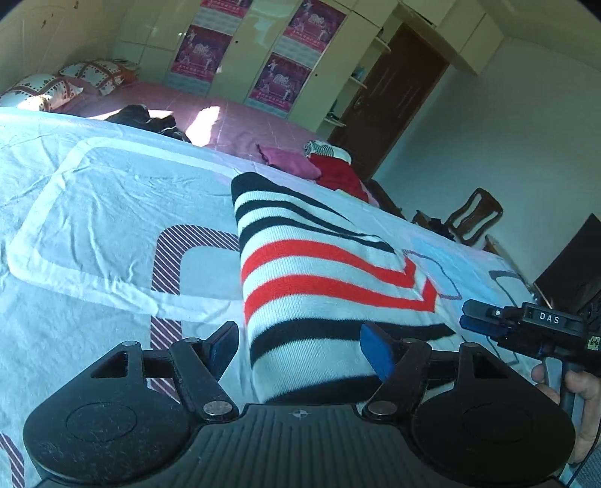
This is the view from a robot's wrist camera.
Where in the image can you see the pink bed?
(240, 124)
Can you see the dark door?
yes
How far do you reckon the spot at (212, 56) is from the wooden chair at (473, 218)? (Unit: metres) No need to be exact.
roughly 2.6 metres
